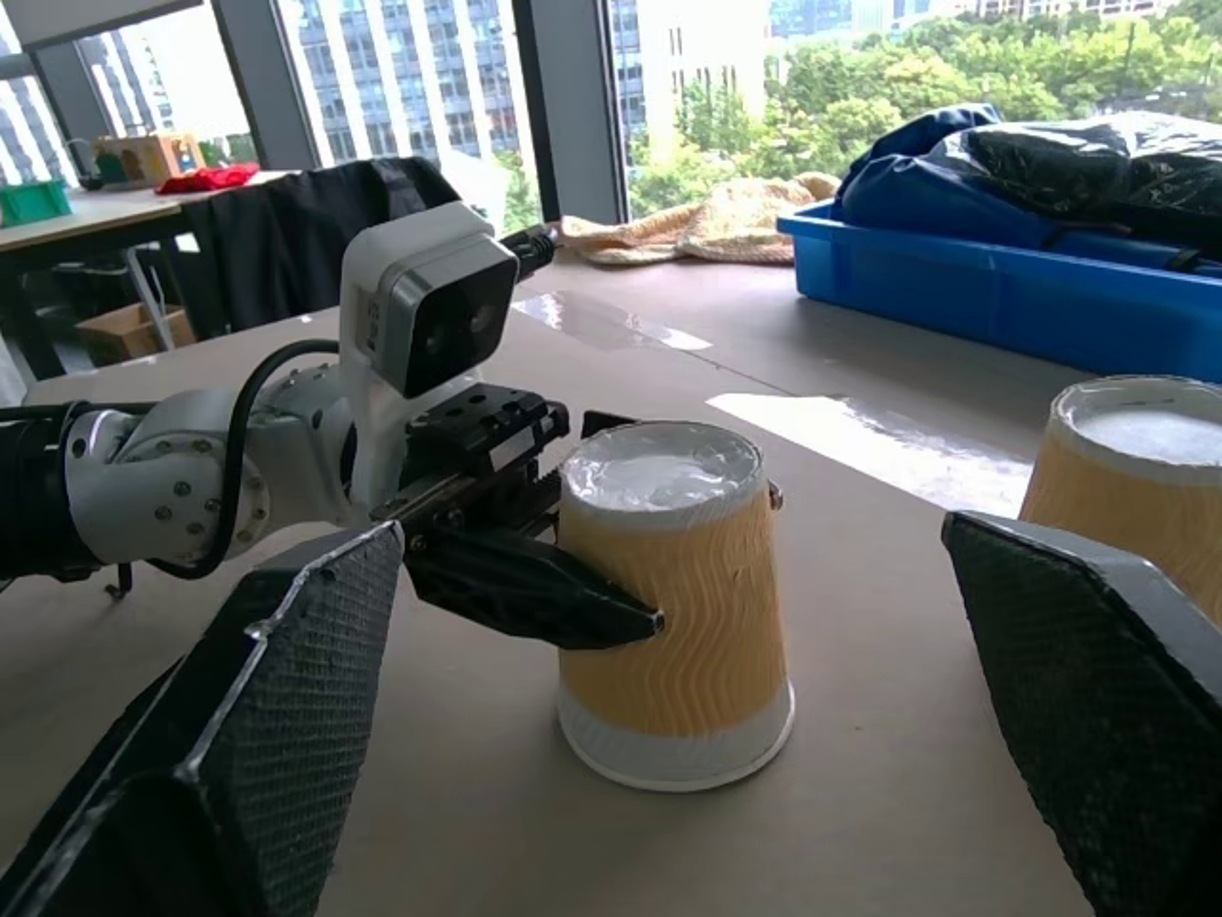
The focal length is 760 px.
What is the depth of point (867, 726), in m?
0.219
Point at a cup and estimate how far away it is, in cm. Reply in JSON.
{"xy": [674, 602], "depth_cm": 19.0}
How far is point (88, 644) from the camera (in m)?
0.298
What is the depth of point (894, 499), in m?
0.319
